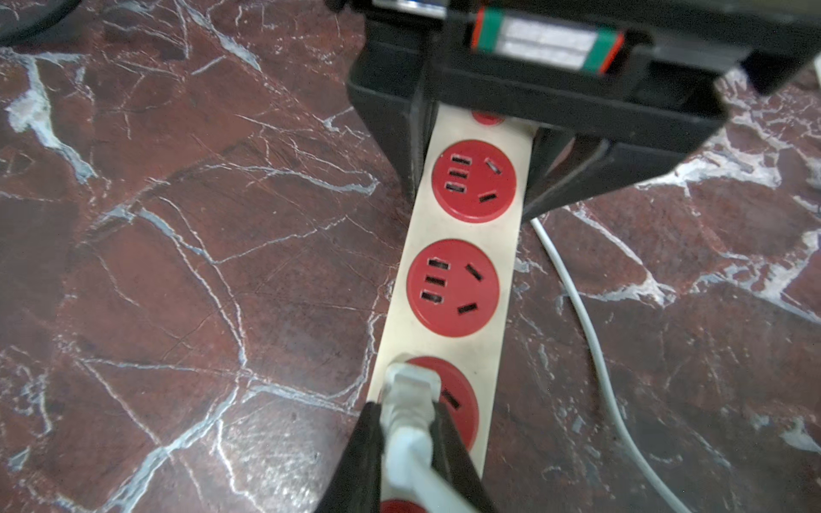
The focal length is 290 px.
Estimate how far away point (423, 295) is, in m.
0.115
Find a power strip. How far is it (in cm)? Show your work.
Location: (471, 351)
Edges: (396, 280), (508, 297)
Span in pixels = sqrt((508 - 396)**2 + (297 - 280)**2) = 113 px
Physical span ~ 4.5 cm
Distance from the camera = focal length * physical span / span in pixels = 290 * 4.5 / 113 = 11.5 cm
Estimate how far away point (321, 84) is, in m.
0.172
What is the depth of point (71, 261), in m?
0.140
